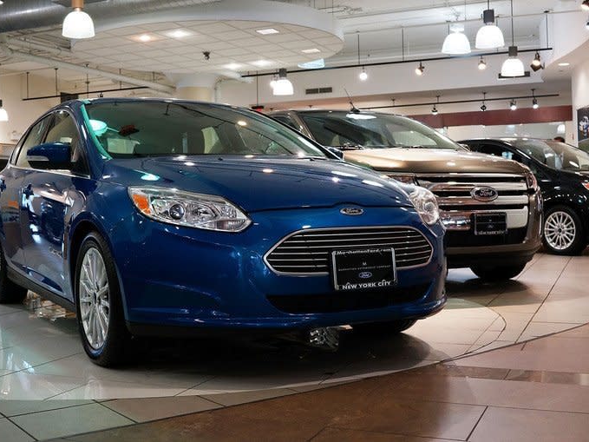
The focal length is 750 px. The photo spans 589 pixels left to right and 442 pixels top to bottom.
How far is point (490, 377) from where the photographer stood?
312cm

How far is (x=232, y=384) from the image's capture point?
309 centimetres

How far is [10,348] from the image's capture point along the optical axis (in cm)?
390

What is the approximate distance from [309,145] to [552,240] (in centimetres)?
501

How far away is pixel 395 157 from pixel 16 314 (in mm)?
2774

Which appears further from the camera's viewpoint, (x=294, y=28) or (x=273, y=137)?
(x=294, y=28)

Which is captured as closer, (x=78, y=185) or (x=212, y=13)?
(x=78, y=185)

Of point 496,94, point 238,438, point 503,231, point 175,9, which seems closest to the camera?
point 238,438

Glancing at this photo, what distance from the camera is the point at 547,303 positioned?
4981mm

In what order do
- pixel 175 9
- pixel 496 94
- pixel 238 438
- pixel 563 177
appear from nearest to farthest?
pixel 238 438 < pixel 563 177 < pixel 175 9 < pixel 496 94

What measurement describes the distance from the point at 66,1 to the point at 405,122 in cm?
653

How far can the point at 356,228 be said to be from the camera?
308cm

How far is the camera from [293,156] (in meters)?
3.89

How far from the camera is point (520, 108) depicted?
79.2ft

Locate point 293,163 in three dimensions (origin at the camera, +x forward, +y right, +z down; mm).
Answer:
(3553, -4, -271)

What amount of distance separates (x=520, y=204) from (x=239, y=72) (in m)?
15.2

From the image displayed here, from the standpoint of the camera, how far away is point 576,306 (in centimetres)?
488

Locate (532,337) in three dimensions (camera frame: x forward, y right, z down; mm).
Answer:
(3925, 1246, 610)

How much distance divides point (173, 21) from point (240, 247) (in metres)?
10.7

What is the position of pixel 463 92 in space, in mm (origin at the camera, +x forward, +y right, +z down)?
(21574, 4875, -3700)

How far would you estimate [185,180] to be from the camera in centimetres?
315

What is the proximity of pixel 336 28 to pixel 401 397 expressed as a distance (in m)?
12.2

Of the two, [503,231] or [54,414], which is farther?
[503,231]
